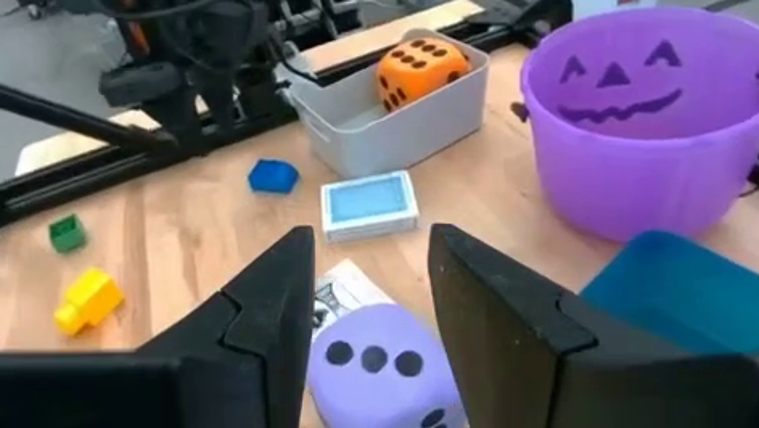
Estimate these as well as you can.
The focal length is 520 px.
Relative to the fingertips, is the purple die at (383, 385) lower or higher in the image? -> Lower.
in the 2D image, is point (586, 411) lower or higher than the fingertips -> Lower.
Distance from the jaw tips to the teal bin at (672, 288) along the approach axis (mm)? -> 213
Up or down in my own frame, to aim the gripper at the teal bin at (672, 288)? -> down
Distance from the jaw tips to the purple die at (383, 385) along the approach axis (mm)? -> 136
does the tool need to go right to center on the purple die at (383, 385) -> Yes.
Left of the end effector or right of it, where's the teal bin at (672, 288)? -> right
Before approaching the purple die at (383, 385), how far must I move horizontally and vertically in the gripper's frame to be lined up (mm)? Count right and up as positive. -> 26, -172
